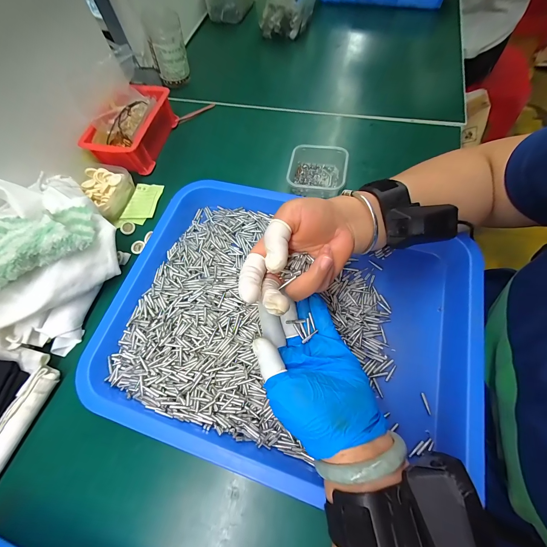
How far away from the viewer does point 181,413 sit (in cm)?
25.8

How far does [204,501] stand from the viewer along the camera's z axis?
0.807ft

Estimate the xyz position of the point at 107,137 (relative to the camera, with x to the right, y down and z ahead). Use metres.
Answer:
(-0.261, -0.214, 0.413)

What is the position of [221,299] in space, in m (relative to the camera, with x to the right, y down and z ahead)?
(-0.062, 0.031, 0.313)

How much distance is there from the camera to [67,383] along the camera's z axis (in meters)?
0.297

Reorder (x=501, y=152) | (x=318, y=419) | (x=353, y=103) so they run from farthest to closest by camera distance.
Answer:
1. (x=353, y=103)
2. (x=501, y=152)
3. (x=318, y=419)

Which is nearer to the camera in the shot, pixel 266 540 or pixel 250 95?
pixel 266 540

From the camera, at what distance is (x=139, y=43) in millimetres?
461

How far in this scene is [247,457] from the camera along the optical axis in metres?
0.230

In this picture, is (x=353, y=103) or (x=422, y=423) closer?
(x=422, y=423)

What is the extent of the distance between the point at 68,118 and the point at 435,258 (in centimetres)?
54.7

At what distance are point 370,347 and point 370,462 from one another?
0.130 metres

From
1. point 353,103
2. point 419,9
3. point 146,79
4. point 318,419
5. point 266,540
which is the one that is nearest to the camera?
point 318,419

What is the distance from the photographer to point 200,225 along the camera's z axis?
368mm

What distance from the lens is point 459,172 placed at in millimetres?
278

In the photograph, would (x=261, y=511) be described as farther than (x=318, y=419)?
Yes

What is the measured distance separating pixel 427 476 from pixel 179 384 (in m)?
0.222

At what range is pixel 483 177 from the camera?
0.876 ft

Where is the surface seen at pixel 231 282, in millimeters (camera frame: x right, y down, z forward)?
(-52, 11, 324)

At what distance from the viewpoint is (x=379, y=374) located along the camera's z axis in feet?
0.893

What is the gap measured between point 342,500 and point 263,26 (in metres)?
0.777

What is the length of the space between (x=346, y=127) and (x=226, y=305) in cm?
36.2

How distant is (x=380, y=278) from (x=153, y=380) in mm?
278
